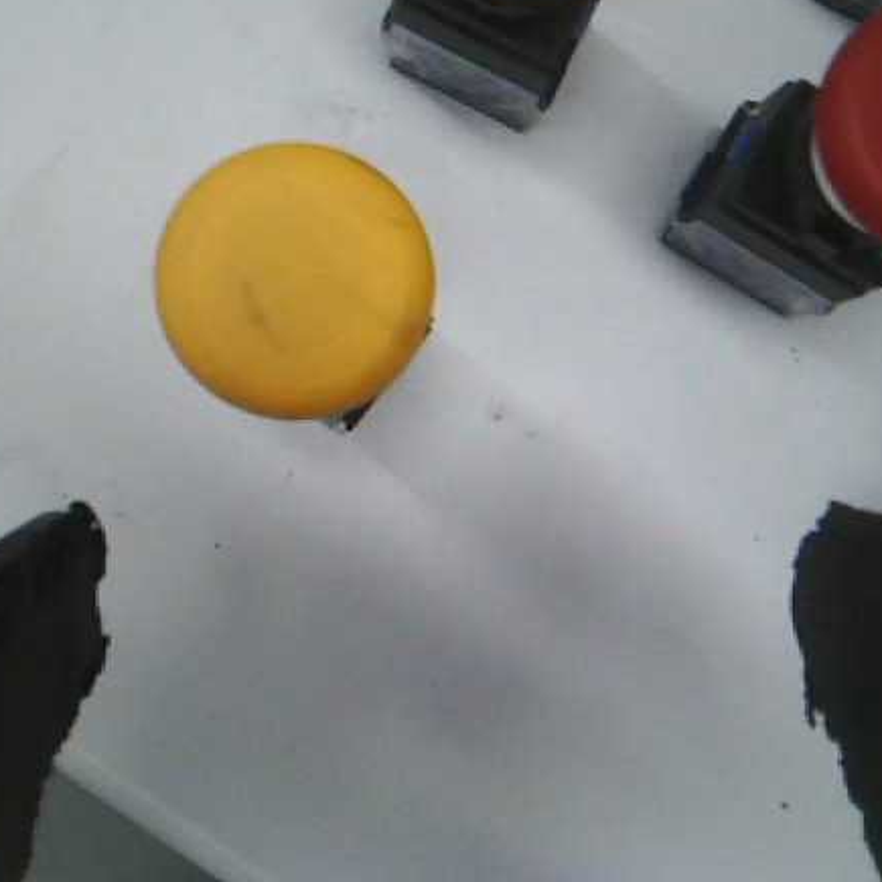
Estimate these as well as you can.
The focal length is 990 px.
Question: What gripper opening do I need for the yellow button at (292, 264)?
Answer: Close to 3.8 cm.

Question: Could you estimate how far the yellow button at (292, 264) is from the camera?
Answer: I'd estimate 13.5 cm.

